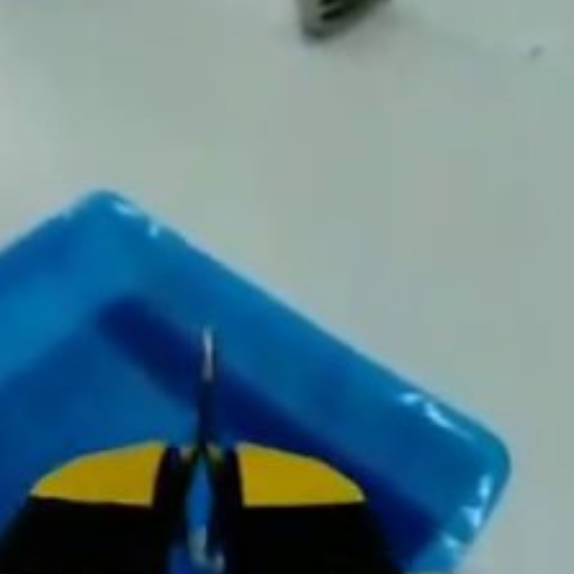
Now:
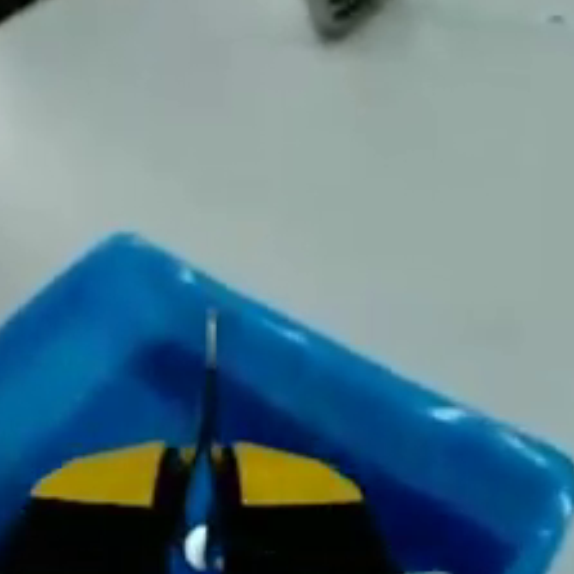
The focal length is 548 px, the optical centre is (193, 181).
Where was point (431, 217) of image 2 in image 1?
[394, 218]
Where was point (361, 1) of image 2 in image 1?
[351, 5]
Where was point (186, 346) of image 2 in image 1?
[154, 308]
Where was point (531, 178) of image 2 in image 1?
[493, 196]
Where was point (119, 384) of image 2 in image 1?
[85, 336]
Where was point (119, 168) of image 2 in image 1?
[99, 132]
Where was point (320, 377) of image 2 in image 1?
[283, 345]
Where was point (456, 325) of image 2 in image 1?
[408, 320]
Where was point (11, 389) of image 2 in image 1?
out of view
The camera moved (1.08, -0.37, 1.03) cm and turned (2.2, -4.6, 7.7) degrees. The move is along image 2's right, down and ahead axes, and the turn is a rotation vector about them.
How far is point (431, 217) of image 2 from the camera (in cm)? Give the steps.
In image 1: (394, 218)
Lens distortion: too large to triangulate
Depth by eye ~ 22.7 cm
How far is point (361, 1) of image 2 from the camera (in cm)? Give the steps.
In image 1: (351, 5)
Lens distortion: too large to triangulate
Depth by eye ~ 38.5 cm
